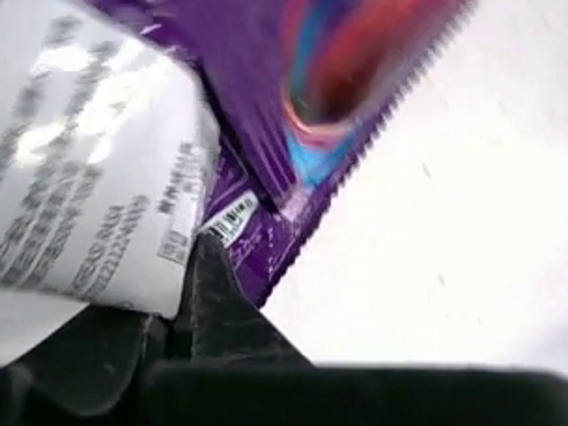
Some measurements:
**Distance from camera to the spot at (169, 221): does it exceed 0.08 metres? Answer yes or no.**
yes

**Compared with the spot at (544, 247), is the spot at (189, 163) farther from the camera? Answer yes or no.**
no

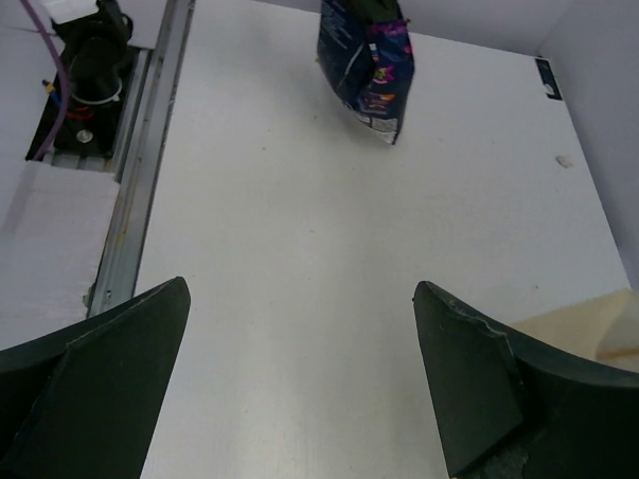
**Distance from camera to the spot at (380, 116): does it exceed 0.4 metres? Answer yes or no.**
yes

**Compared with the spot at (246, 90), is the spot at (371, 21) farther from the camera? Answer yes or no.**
no

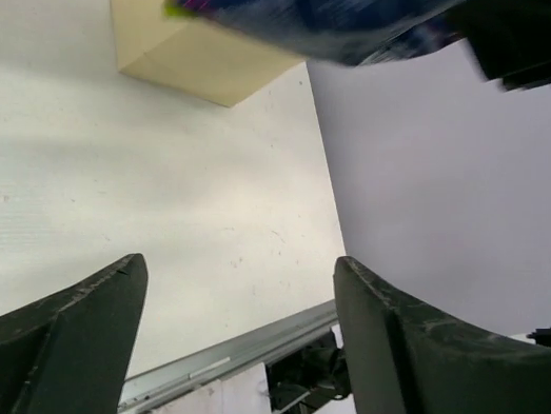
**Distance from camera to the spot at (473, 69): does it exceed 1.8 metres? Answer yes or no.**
no

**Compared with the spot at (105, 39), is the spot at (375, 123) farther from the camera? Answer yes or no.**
yes

